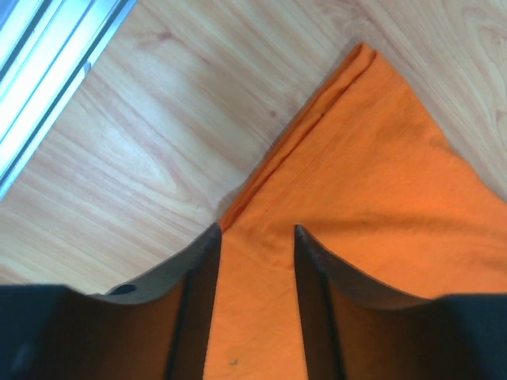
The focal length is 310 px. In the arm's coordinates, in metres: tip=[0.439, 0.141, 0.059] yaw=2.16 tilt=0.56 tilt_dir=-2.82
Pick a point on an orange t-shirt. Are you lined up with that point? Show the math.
Orange t-shirt: at (380, 182)
Going straight down, the gripper lands at: (245, 203)
Error right in the picture ≈ 0.087 m
Error up in the picture ≈ 0.010 m
Picture right, in the arm's axes = (cos(yaw), sin(yaw)) = (cos(2.16), sin(2.16)) = (-0.556, 0.831)
Picture up, in the arm's axes = (-sin(yaw), cos(yaw)) = (-0.831, -0.556)
Move = error right × picture right + error up × picture up = 0.087 × (-0.556, 0.831) + 0.010 × (-0.831, -0.556) = (-0.057, 0.067) m
Goal = tip + move = (0.439, 0.141) + (-0.057, 0.067) = (0.382, 0.208) m
Length of the move = √((-0.057)² + 0.067²) = 0.088 m
Lined up (within 0.02 m)? 0.088 ≥ 0.02, so no
